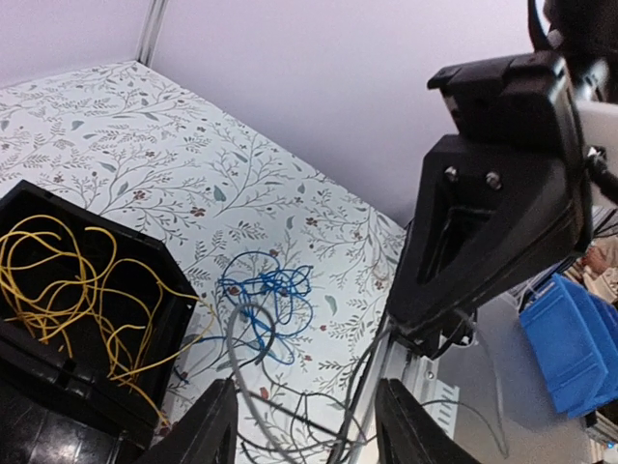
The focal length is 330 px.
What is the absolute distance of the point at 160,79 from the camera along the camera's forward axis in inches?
23.65

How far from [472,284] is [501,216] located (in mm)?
26

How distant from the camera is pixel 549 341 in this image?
43.7cm

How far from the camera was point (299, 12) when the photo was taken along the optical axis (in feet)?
1.70

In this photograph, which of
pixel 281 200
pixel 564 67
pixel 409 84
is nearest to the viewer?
pixel 564 67

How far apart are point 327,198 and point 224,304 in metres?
0.28

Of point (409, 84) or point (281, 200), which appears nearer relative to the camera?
point (281, 200)

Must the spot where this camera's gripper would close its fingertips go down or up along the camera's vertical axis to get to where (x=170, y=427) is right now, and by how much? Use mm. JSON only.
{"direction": "down", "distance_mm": 98}

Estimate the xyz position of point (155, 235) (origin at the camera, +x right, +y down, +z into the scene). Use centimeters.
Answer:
(-16.0, 0.8, 32.7)

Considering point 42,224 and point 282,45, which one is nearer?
point 42,224

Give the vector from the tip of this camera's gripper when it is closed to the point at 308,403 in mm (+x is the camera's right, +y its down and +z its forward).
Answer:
(2, 106, 174)

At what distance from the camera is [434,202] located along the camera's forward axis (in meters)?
0.13

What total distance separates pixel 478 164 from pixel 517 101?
0.03 metres

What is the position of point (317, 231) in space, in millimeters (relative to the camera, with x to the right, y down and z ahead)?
(15, 6, 457)

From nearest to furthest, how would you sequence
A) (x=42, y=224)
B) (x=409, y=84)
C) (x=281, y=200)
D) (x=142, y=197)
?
(x=42, y=224) → (x=142, y=197) → (x=281, y=200) → (x=409, y=84)

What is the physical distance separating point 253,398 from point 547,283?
1.929 ft

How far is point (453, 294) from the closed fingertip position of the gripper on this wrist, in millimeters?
57

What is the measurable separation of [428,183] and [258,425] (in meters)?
0.23

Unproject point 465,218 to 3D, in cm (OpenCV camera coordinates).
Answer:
(7.1, -0.4, 13.4)

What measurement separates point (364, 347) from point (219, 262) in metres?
0.18

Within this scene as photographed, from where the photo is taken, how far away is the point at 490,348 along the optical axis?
1.407 ft

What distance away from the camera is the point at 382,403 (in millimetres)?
75

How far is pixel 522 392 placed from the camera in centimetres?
38.5

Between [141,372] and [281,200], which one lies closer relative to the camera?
[141,372]

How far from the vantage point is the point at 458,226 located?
137 mm

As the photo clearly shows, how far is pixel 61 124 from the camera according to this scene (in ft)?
1.23

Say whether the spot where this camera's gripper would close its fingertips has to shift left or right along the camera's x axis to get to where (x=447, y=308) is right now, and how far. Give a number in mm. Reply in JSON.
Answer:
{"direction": "right", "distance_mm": 48}
